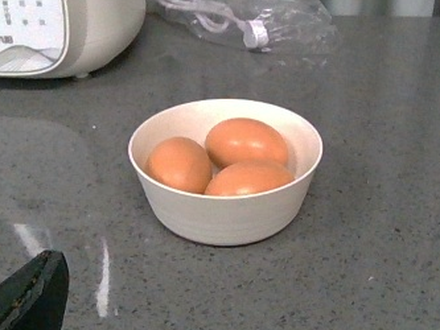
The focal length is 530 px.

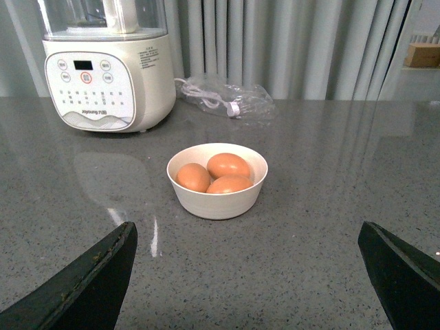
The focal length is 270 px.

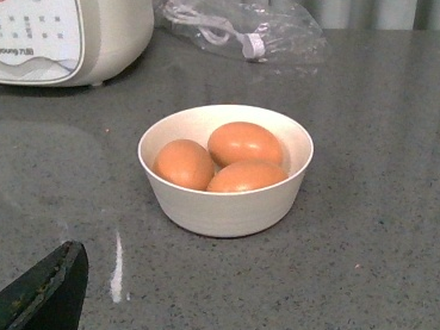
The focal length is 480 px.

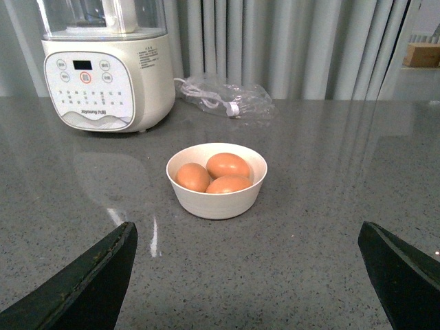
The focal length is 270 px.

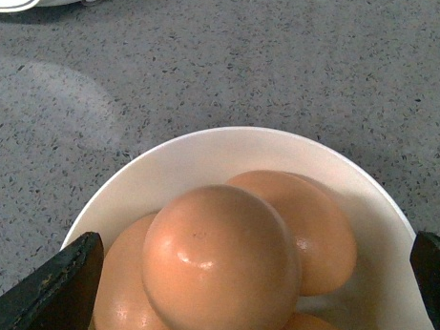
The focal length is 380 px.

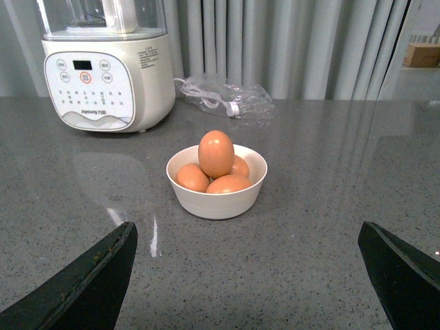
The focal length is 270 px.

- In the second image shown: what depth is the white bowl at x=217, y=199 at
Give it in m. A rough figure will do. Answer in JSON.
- {"result_m": 0.28}
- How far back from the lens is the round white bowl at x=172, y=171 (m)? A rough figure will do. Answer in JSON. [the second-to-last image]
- {"result_m": 0.15}
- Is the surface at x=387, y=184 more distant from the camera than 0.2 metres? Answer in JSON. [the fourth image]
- {"result": true}
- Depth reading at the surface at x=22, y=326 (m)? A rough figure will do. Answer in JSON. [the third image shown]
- {"result_m": 0.08}
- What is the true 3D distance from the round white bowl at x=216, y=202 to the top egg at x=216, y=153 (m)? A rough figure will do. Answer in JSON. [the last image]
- {"result_m": 0.05}
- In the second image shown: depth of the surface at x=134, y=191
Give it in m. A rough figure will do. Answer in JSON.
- {"result_m": 0.37}
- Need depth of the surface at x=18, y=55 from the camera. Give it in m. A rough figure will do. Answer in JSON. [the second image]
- {"result_m": 0.72}
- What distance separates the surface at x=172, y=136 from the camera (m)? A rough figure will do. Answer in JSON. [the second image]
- {"result_m": 0.52}
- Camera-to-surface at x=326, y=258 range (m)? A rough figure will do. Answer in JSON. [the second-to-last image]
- {"result_m": 0.13}
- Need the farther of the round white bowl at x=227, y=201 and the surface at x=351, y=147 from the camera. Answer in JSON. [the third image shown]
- {"result": "surface at x=351, y=147"}
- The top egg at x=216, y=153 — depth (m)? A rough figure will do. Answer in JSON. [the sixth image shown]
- {"result_m": 0.30}
